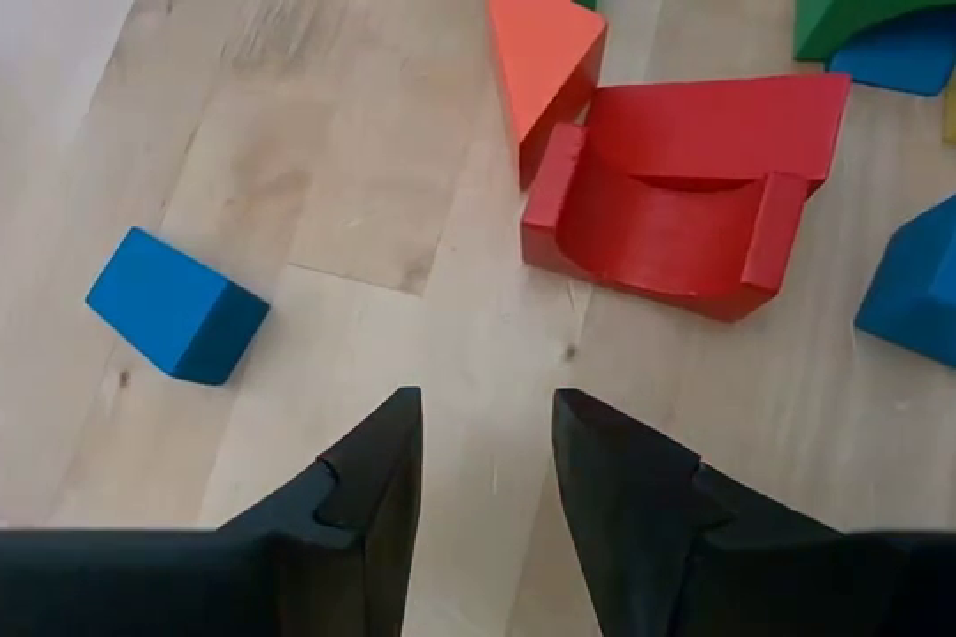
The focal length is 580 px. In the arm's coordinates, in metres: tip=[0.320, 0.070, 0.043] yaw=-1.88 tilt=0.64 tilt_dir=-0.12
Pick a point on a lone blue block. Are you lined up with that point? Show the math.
Lone blue block: at (176, 306)
Where the gripper would land if lowered straight down: (496, 443)
Offset right in the picture ≈ -0.085 m
Offset up in the picture ≈ 0.037 m
Picture right, in the arm's axes = (cos(yaw), sin(yaw)) = (cos(-1.88), sin(-1.88)) = (-0.304, -0.953)
Picture up, in the arm's axes = (-sin(yaw), cos(yaw)) = (0.953, -0.304)
Move = offset right × picture right + offset up × picture up = -0.085 × (-0.304, -0.953) + 0.037 × (0.953, -0.304) = (0.061, 0.070) m
New position = tip + move = (0.320, 0.070) + (0.061, 0.070) = (0.381, 0.140) m
Distance to move = √(0.061² + 0.070²) = 0.093 m
Lined up (within 0.02 m)? 0.093 ≥ 0.02, so no
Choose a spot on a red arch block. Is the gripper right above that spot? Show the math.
Red arch block: at (689, 191)
Where the gripper would land if lowered straight down: (496, 443)
Offset right in the picture ≈ 0.054 m
Offset up in the picture ≈ 0.064 m
Picture right, in the arm's axes = (cos(yaw), sin(yaw)) = (cos(-1.88), sin(-1.88)) = (-0.304, -0.953)
Picture up, in the arm's axes = (-sin(yaw), cos(yaw)) = (0.953, -0.304)
Move = offset right × picture right + offset up × picture up = 0.054 × (-0.304, -0.953) + 0.064 × (0.953, -0.304) = (0.045, -0.071) m
New position = tip + move = (0.320, 0.070) + (0.045, -0.071) = (0.365, -0.001) m
Distance to move = √(0.045² + (-0.071)²) = 0.084 m
Lined up (within 0.02 m)? 0.084 ≥ 0.02, so no
